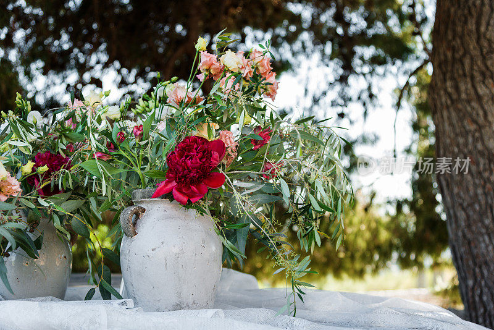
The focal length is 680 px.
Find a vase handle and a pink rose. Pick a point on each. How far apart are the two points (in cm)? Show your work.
Vase handle: pixel (128, 219), depth ~ 111.2 cm
Pink rose: pixel (229, 146), depth ~ 110.7 cm
Gap in the image plane ~ 20.2 cm
Depth gap = 111.2 - 110.7 = 0.5 cm
Distance = sqrt(gap in the image plane**2 + depth gap**2) = sqrt(20.2**2 + 0.5**2) = 20.2 cm
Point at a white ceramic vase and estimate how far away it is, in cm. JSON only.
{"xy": [169, 254], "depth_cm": 109.4}
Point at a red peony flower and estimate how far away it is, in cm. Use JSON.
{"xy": [192, 169], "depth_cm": 105.8}
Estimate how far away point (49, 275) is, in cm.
121.3
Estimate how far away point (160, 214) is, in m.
1.12
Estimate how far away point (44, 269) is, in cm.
120.8
